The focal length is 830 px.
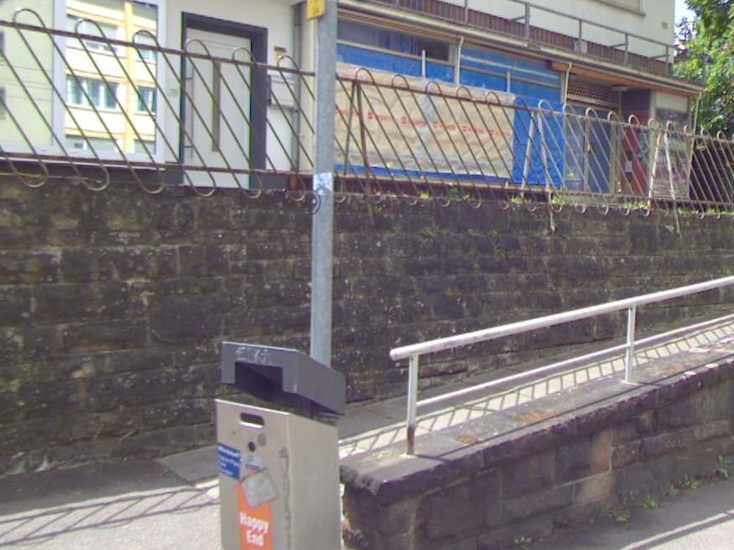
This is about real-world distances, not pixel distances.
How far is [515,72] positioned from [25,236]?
11233 millimetres

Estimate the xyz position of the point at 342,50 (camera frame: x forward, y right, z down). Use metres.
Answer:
(3.12, -0.09, -0.82)

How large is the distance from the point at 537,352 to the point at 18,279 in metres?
4.20

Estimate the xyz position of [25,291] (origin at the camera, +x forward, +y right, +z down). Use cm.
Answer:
(482, -190, 8)

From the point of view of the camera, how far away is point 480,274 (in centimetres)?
690

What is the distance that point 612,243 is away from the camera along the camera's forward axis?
26.2 feet

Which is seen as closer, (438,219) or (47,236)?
(47,236)

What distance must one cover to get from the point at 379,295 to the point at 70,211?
2288 mm

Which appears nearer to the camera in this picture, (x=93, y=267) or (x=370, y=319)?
(x=93, y=267)

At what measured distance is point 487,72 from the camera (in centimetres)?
1416

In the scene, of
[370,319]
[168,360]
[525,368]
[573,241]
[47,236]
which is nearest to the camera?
[47,236]

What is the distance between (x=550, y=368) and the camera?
6590 mm

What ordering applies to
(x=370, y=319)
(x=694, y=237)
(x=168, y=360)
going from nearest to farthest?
1. (x=168, y=360)
2. (x=370, y=319)
3. (x=694, y=237)

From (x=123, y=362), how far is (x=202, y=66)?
7452 mm

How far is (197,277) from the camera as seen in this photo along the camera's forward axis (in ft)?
17.8

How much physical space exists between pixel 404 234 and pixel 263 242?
1.22 meters

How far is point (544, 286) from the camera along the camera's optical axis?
7.35 meters

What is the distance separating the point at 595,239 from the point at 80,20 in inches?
194

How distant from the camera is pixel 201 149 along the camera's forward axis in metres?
11.7

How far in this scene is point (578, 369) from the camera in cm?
654

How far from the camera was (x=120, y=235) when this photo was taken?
5.17 meters

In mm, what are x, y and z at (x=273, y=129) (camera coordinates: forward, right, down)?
(12084, -1330, -2036)
